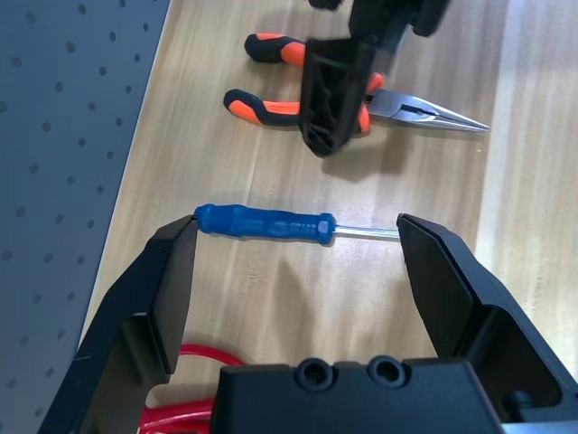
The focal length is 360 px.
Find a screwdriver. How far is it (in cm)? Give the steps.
Location: (233, 221)
Edges: (295, 239), (298, 213)
Apparent size = √((298 - 295)² + (239 - 213)²) = 26 px
Actual size ≈ 1.5 cm
Distance = focal length · actual size / apparent size = 360 · 1.5 / 26 = 20.8 cm
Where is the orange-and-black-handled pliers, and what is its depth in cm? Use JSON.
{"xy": [264, 47], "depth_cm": 22.8}
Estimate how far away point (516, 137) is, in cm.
18.9
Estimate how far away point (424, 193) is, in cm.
19.9
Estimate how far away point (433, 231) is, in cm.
10.8
